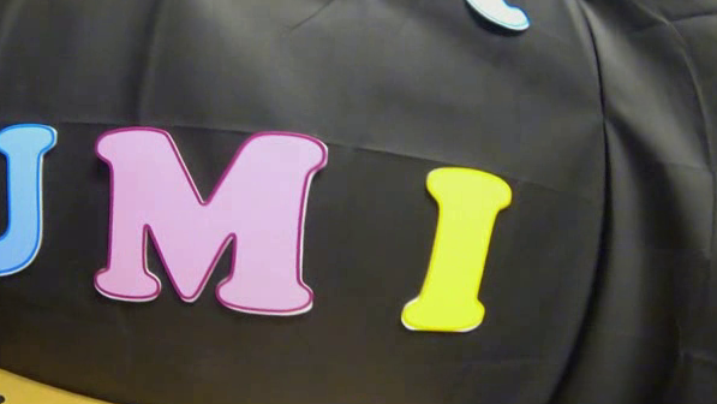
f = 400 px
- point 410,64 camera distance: 0.62 m
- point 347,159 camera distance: 0.59 m
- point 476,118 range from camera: 0.65 m
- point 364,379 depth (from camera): 0.61 m
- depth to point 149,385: 0.55 m
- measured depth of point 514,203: 0.66 m
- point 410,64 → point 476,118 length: 0.15 m
